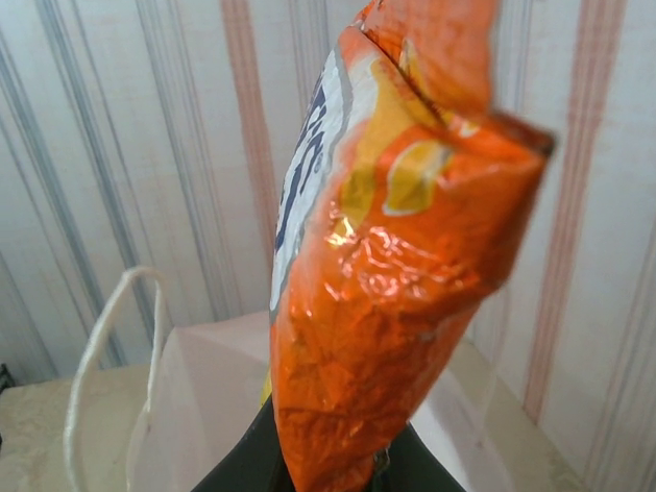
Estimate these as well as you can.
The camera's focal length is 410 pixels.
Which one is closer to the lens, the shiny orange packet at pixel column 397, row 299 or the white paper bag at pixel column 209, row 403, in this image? the shiny orange packet
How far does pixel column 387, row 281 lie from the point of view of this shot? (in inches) around 2.1 inches
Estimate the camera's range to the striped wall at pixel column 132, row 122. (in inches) around 22.5 inches
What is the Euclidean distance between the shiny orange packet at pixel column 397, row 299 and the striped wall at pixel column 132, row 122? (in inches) around 24.3 inches
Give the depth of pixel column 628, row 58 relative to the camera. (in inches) around 11.7 inches
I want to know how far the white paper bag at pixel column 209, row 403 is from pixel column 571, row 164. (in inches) around 14.1 inches
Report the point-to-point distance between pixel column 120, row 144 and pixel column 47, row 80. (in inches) around 4.4 inches
